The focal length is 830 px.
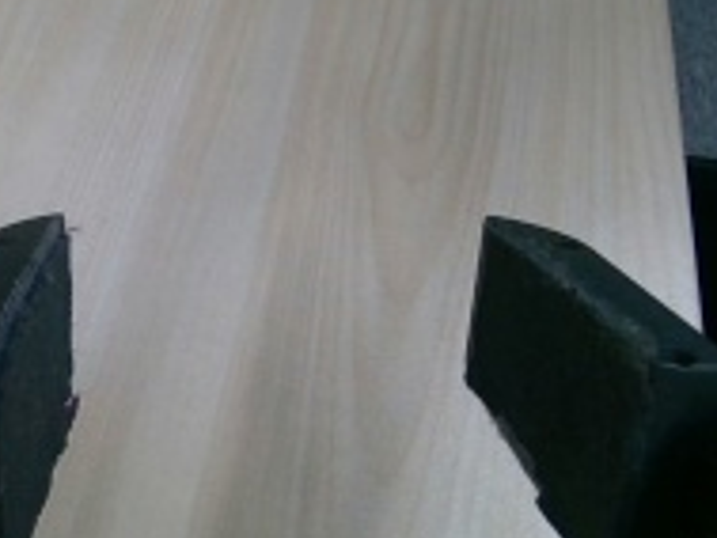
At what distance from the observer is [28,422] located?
0.08 meters

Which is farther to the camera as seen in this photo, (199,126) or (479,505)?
(199,126)

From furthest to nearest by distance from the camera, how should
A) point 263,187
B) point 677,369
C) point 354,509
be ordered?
point 263,187 > point 354,509 > point 677,369

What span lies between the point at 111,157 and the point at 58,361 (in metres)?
0.14

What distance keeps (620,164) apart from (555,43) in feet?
0.15

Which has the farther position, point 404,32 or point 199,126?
point 404,32

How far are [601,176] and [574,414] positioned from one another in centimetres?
15.5

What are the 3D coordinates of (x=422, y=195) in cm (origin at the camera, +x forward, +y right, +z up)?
(22.3, 1.6, 2.0)

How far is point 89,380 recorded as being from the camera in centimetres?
18.6

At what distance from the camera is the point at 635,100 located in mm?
248

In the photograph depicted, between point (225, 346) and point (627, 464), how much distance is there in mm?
127

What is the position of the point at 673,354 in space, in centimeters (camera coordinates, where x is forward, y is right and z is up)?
(7.8, 2.7, -0.7)

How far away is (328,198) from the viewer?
0.22 meters

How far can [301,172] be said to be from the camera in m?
0.22

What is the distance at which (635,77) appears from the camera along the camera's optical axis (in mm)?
252

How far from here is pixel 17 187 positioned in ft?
0.69

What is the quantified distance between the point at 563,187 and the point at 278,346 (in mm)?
89

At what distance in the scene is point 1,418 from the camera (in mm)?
71

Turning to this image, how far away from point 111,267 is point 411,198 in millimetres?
80

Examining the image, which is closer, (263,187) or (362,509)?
(362,509)

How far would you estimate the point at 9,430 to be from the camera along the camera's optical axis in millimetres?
74

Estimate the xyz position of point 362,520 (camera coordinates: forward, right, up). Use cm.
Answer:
(17.8, 0.0, -5.3)

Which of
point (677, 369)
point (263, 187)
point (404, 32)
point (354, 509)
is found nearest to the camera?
point (677, 369)
